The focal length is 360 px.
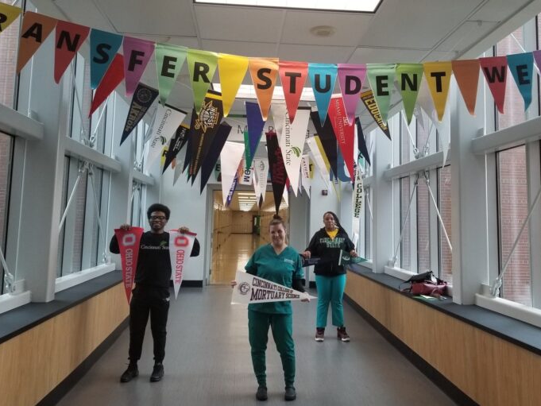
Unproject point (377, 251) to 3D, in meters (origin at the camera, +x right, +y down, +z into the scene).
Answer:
(1.74, 0.79, 5.87)

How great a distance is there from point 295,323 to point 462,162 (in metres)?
3.21

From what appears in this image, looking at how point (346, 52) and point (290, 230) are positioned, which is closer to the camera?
point (346, 52)

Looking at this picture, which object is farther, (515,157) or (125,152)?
(125,152)

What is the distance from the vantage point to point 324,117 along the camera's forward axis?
8.98 feet

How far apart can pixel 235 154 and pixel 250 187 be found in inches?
156

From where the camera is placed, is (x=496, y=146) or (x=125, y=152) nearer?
(x=496, y=146)

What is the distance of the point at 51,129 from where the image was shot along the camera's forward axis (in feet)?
9.99

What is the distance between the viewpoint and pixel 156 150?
429cm

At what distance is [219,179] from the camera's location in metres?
8.39

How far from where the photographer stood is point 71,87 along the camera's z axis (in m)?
3.76

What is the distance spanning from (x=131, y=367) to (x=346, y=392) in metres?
1.90

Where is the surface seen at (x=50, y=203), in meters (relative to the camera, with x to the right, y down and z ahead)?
(-1.82, 0.00, 3.02)

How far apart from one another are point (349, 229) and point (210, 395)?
5613mm

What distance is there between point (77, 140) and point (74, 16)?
1476 mm

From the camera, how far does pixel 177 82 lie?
14.2 feet

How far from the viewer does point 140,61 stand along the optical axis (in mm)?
2495

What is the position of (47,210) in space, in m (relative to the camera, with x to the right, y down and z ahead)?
(-1.85, 0.06, 3.02)

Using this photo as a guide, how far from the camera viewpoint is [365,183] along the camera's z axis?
6.88 metres

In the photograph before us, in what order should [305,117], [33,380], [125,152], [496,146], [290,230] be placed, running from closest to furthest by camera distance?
1. [33,380]
2. [496,146]
3. [305,117]
4. [125,152]
5. [290,230]

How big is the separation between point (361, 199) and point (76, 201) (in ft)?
12.9

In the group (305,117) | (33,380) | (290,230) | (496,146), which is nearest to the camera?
(33,380)

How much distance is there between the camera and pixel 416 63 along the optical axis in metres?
2.67
